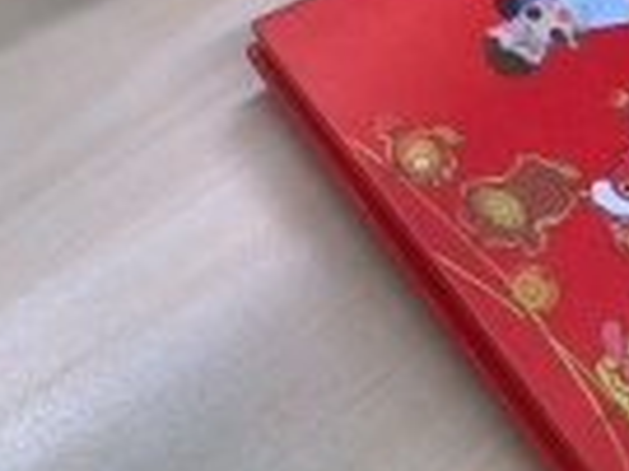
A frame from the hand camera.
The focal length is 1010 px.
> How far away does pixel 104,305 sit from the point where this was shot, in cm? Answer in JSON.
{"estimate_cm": 15.7}
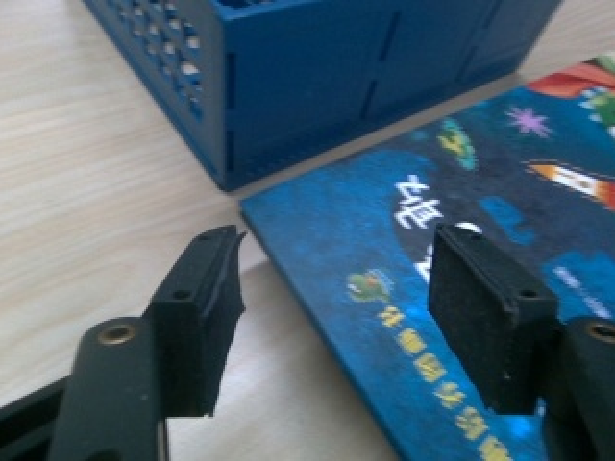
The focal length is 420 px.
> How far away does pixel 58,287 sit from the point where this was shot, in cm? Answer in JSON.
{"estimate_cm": 16.5}
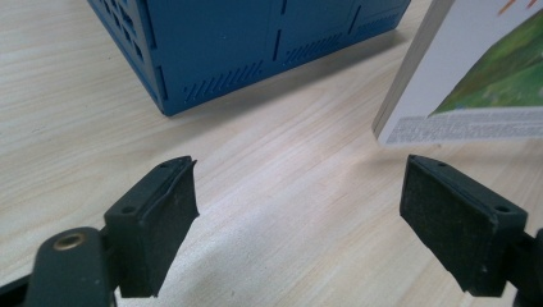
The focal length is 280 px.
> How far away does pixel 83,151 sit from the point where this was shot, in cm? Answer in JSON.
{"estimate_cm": 15.9}
